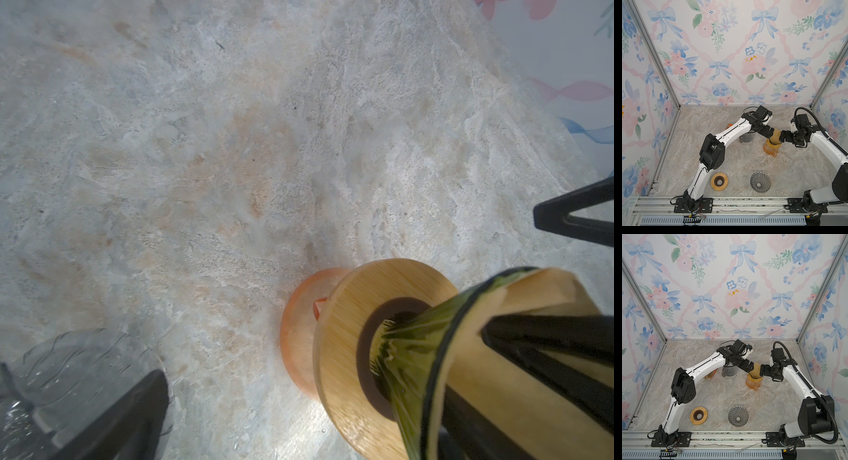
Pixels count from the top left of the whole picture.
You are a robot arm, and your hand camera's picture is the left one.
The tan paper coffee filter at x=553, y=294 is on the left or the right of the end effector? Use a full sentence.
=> The side of the gripper that the tan paper coffee filter at x=553, y=294 is on is the right.
